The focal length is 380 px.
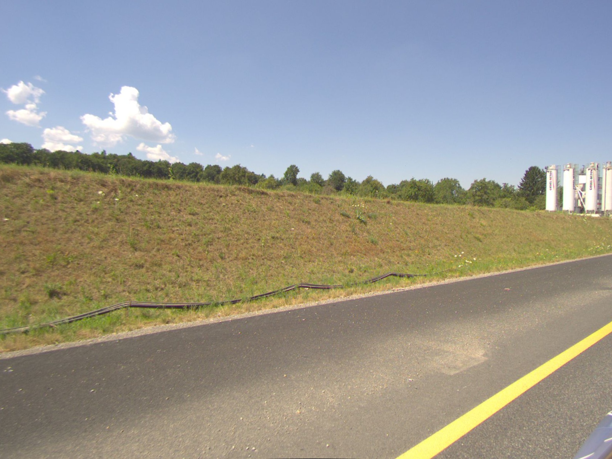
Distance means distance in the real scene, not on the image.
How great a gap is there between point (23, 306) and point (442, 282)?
9.48 meters

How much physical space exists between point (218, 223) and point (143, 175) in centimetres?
395

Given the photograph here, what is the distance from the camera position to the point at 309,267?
12001 millimetres

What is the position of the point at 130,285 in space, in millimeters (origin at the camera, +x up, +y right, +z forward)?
(-1223, -3970, 8717)

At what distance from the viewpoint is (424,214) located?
21.1 metres

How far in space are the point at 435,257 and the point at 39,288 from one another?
46.1 feet

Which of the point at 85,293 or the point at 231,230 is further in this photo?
the point at 231,230

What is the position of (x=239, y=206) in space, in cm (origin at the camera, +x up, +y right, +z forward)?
(80, -240, 1378)

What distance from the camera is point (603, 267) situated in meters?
14.1

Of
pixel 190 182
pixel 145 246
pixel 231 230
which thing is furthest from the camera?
pixel 190 182

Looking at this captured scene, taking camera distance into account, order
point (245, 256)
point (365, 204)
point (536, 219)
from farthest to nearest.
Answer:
point (536, 219), point (365, 204), point (245, 256)

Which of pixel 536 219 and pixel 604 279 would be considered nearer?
pixel 604 279

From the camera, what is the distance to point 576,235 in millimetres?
31937

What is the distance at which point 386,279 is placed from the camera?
454 inches

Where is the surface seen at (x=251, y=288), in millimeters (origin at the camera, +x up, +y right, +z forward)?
(-1449, -1360, 9656)

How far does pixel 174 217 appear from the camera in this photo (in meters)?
11.8

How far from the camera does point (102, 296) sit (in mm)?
7903

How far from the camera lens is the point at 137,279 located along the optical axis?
29.5ft

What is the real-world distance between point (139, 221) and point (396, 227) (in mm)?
11541

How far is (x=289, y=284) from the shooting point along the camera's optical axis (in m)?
10.4

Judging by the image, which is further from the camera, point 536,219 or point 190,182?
point 536,219

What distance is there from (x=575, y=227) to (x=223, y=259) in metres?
36.7

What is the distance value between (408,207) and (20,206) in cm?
1700
